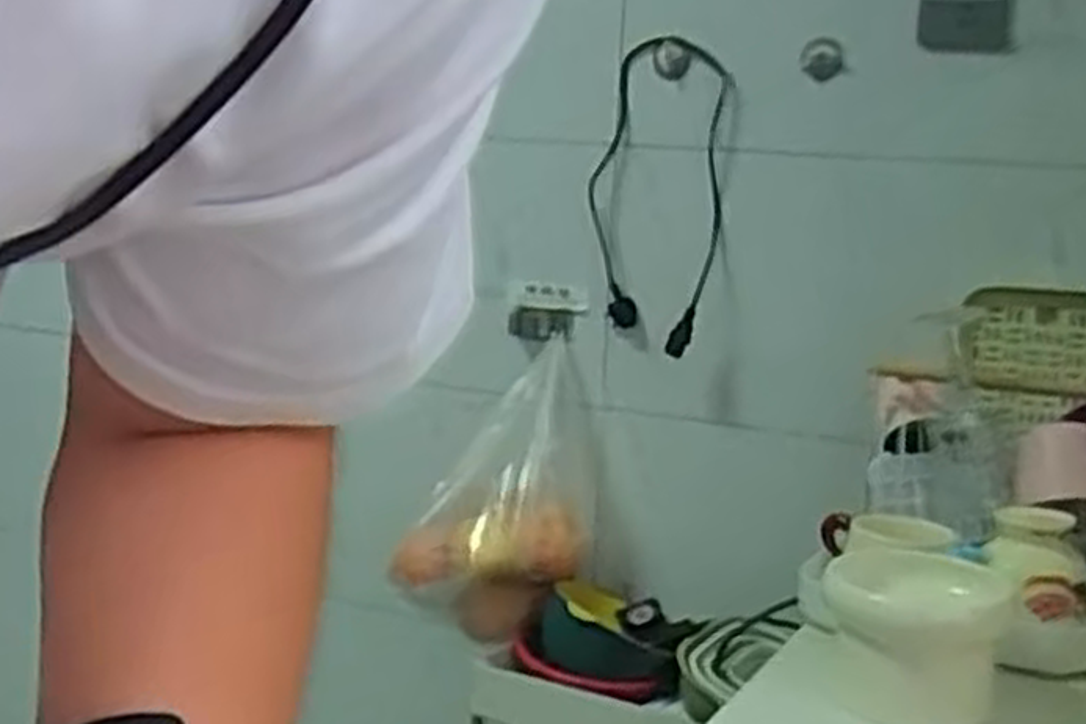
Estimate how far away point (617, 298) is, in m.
1.46
